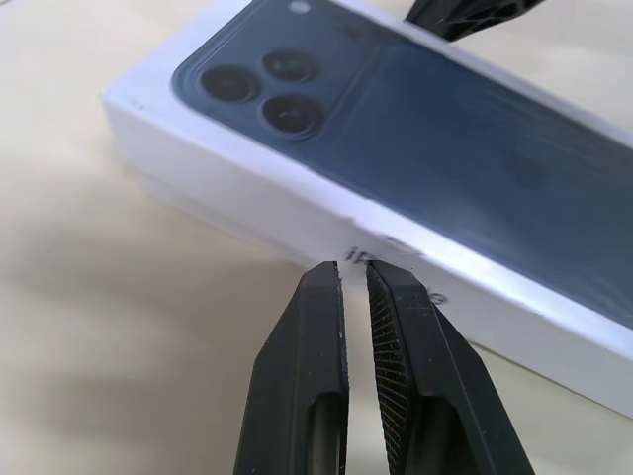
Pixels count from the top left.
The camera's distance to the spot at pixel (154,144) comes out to 10 centimetres.
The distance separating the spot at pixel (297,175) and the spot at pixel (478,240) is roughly 5 centimetres.
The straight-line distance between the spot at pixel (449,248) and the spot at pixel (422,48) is 8 centimetres.
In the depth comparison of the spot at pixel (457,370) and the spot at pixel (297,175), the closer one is the spot at pixel (457,370).
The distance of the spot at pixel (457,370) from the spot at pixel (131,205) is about 10 centimetres.
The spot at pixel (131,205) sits 12 centimetres from the camera.
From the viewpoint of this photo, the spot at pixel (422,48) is 13 centimetres away.
